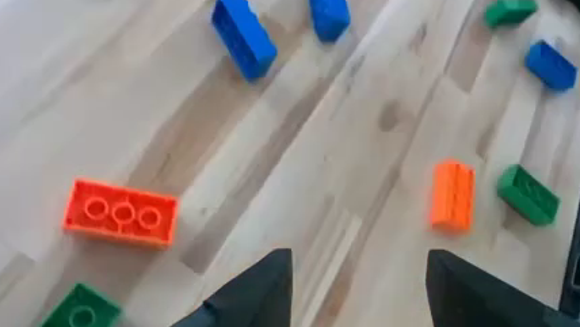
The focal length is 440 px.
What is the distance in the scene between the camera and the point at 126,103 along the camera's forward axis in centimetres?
33.9

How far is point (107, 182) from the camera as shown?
1.024ft

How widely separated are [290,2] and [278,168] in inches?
6.92

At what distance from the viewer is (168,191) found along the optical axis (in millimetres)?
324

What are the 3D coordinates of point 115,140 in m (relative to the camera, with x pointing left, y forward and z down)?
(0.123, 0.325, -0.016)

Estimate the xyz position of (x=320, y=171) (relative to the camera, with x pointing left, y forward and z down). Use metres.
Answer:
(-0.027, 0.376, 0.007)

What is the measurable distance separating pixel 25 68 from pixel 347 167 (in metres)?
0.252

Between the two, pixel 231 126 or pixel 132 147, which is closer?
pixel 132 147

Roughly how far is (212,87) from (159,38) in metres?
0.056

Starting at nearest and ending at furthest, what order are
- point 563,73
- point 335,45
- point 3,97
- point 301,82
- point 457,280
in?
point 457,280, point 3,97, point 301,82, point 335,45, point 563,73

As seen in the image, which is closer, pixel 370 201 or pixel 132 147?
pixel 132 147

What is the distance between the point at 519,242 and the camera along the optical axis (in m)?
0.429

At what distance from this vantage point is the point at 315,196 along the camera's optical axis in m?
0.365

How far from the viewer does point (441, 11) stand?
1.699 ft

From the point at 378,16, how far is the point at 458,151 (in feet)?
0.546

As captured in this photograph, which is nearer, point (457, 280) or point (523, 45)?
point (457, 280)

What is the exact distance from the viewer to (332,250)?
352 mm

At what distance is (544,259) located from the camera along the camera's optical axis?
17.00 inches

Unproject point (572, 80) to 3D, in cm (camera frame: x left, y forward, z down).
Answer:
(-35.8, 53.3, -10.5)

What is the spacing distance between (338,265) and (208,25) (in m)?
0.231

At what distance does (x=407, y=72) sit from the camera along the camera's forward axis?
45.9 cm

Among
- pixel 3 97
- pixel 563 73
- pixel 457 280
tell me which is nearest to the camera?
pixel 457 280

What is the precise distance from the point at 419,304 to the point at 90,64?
322 millimetres
